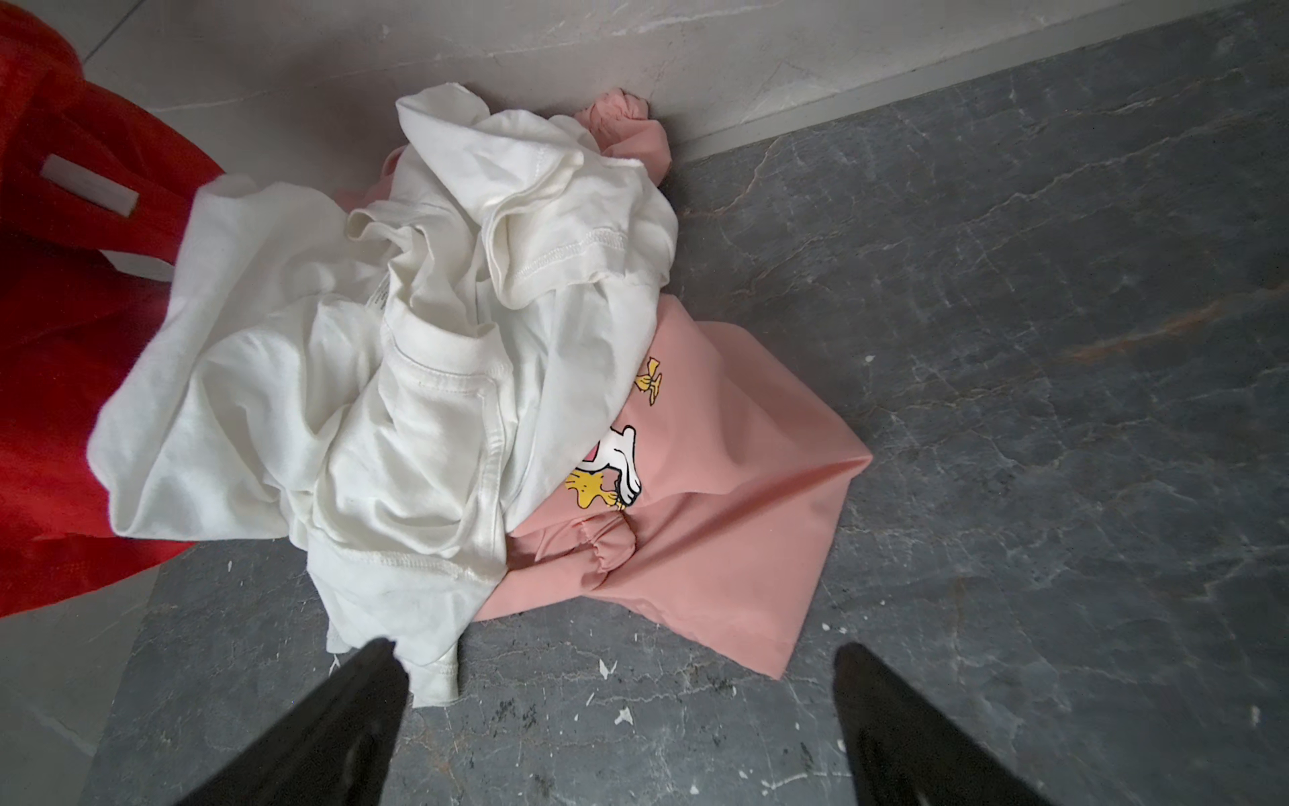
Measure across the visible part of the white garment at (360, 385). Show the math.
Real span ≈ 27.4 cm
Edges: (273, 537), (518, 111)
Span in the image = √((518 − 273)² + (537 − 111)²) = 491 px
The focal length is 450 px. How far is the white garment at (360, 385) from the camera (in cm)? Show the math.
Depth = focal length × real span ÷ span in the image = 450 × 27.4 ÷ 491 = 25.1 cm
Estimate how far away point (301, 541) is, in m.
0.251
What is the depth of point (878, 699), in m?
0.080
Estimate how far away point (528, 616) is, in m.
0.289
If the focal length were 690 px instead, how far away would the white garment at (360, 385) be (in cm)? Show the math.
Depth = focal length × real span ÷ span in the image = 690 × 27.4 ÷ 491 = 38.5 cm
